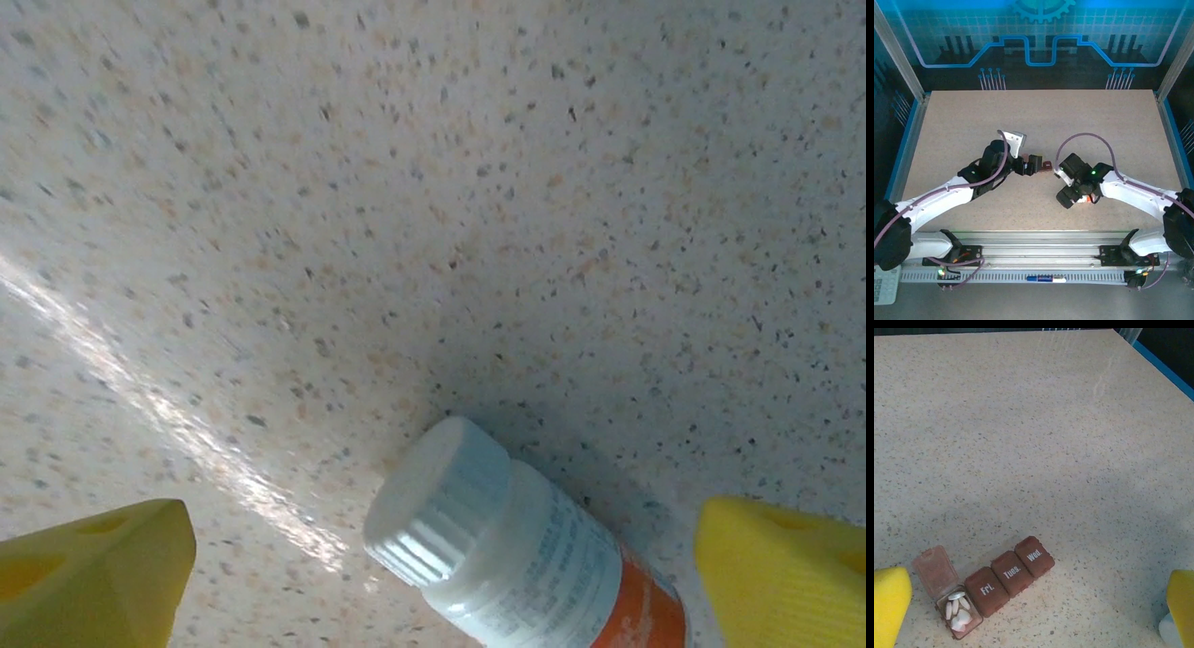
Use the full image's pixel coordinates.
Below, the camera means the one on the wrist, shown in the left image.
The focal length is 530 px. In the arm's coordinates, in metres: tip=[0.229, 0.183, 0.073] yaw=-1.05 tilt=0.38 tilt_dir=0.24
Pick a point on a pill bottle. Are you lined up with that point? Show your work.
Pill bottle: pixel (515, 559)
Spot straight below the gripper: (426, 458)
Error right in the image ≈ 0.019 m
Error up in the image ≈ -0.020 m
Image right, in the arm's axes = (cos(yaw), sin(yaw)) = (cos(-1.05), sin(-1.05)) = (0.498, -0.867)
Image up, in the arm's axes = (-sin(yaw), cos(yaw)) = (0.867, 0.498)
Move = error right × image right + error up × image up = 0.019 × (0.498, -0.867) + (-0.020) × (0.867, 0.498) = (-0.008, -0.026) m
Goal = tip + move = (0.229, 0.183) + (-0.008, -0.026) = (0.221, 0.157) m
Length of the move = √((-0.008)² + (-0.026)²) = 0.027 m
Lined up (within 0.02 m)? 0.027 ≥ 0.02, so no
